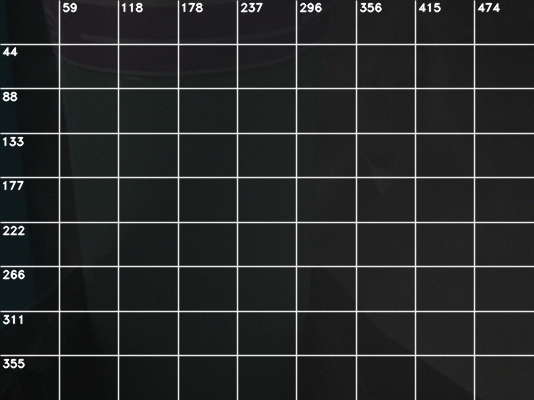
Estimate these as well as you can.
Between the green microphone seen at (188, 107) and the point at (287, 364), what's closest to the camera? the green microphone seen at (188, 107)
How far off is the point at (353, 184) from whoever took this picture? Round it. 17cm
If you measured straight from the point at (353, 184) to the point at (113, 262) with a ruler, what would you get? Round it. 8cm
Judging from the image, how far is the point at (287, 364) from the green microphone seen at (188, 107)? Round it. 4cm
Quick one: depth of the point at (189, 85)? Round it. 9cm
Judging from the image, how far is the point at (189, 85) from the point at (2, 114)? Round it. 9cm
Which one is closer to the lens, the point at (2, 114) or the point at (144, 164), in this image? the point at (144, 164)
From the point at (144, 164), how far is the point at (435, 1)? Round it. 9cm
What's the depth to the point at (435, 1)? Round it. 16cm
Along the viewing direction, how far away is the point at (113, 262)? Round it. 10cm
